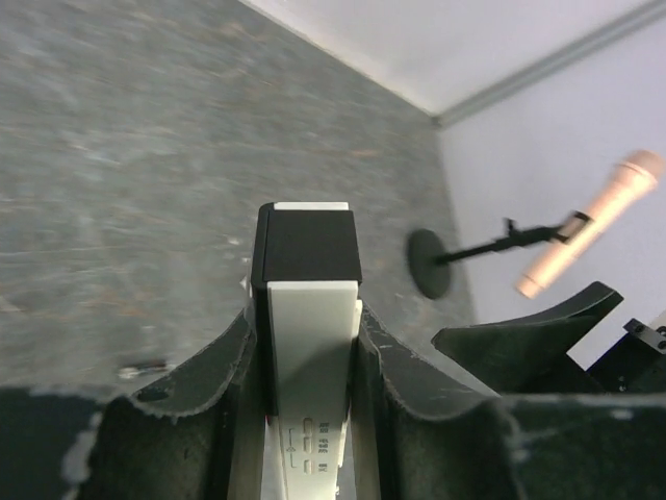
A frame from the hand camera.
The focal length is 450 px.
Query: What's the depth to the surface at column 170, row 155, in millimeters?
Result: 430mm
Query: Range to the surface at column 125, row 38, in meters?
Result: 0.429m
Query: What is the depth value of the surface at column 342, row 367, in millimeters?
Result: 107mm
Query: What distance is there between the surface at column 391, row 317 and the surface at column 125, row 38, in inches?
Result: 18.0in
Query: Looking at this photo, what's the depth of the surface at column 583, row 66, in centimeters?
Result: 80.7cm
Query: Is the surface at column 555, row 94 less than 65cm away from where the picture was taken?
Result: no
